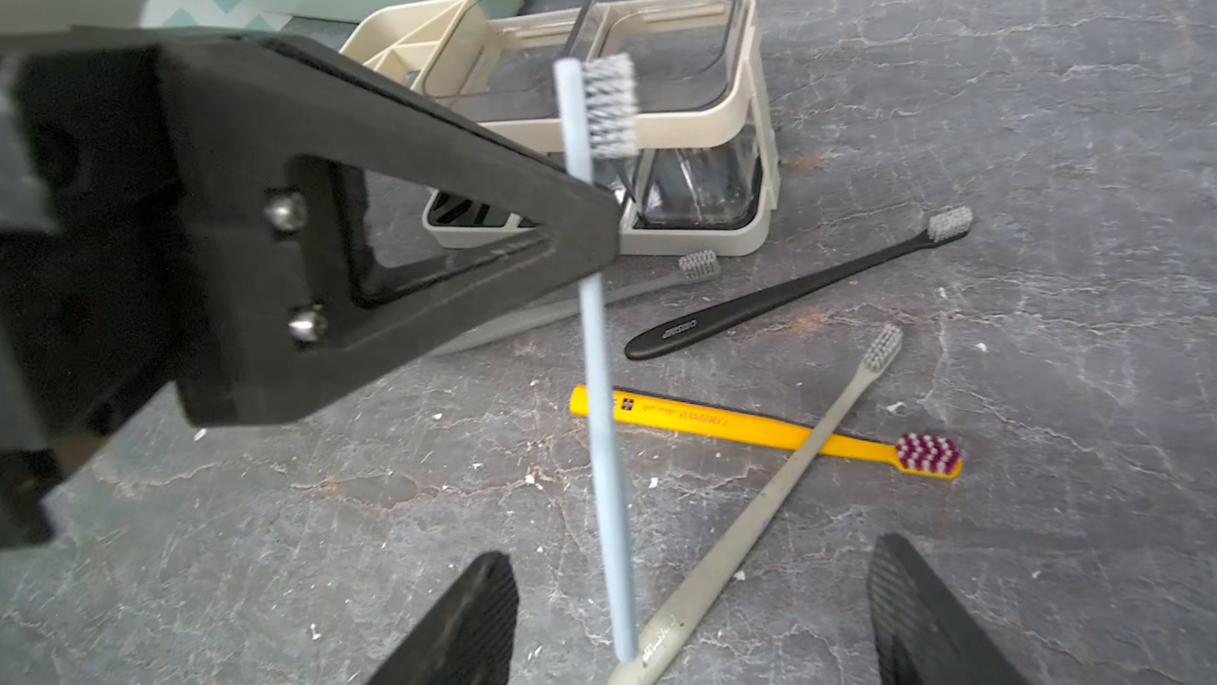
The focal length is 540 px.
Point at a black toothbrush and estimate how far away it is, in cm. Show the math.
Position in the image: (949, 224)
Opposite edges: (625, 354), (972, 216)
Apparent size = sqrt((972 - 625)**2 + (354 - 216)**2) = 373 px
Actual size ~ 18.6 cm
Depth = focal length * actual size / apparent size = 540 * 18.6 / 373 = 26.9 cm
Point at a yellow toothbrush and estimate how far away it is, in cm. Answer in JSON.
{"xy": [928, 456], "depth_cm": 21.5}
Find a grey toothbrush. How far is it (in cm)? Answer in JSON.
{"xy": [696, 268], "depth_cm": 29.8}
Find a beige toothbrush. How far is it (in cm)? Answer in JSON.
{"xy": [680, 615], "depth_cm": 22.0}
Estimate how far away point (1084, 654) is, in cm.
18.6
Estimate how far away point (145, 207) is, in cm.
9.4
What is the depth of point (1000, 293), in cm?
25.8
